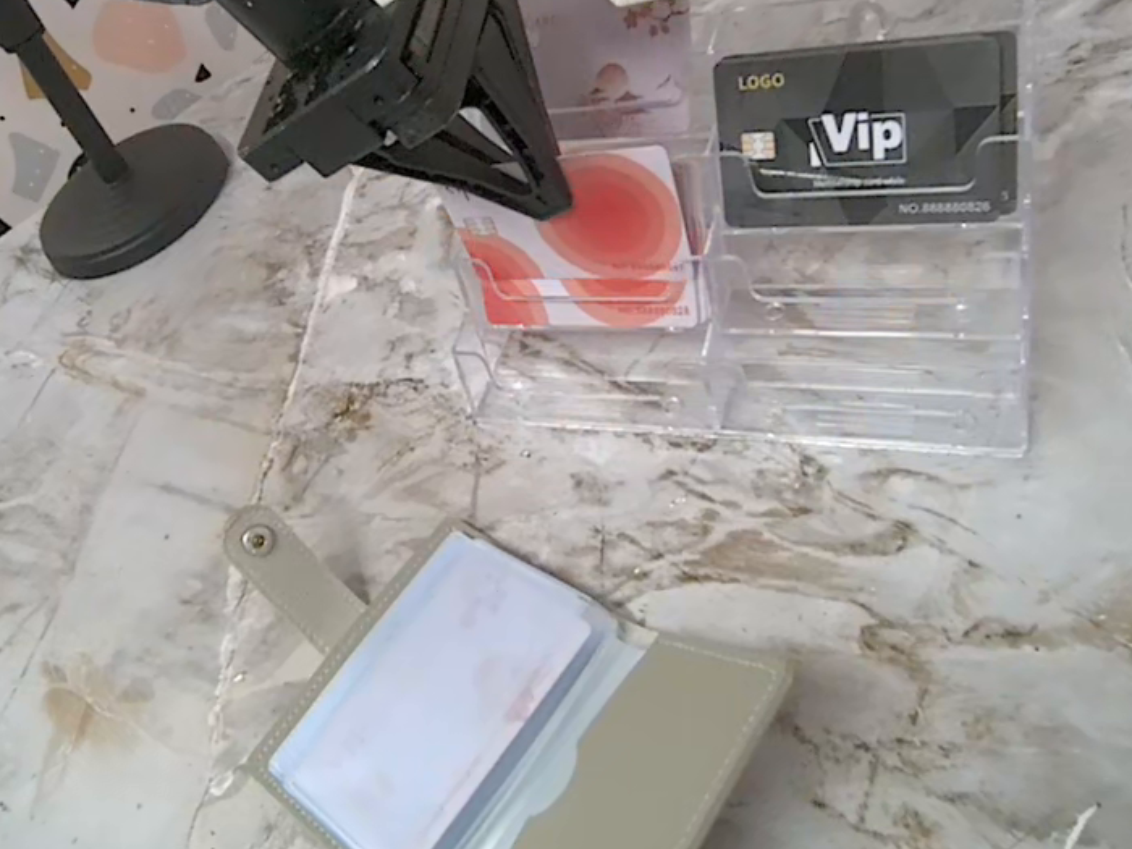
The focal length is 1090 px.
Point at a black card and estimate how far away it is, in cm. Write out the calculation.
Location: (877, 133)
Edge pixels: (716, 135), (1017, 125)
Size in the image = √((1017 − 716)² + (135 − 125)²) = 301 px
True size ≈ 8.6 cm
Depth = focal length × true size / size in the image = 1090 × 8.6 / 301 = 31.1 cm
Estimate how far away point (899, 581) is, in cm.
32.5
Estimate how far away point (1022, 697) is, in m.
0.29
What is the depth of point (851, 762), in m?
0.29
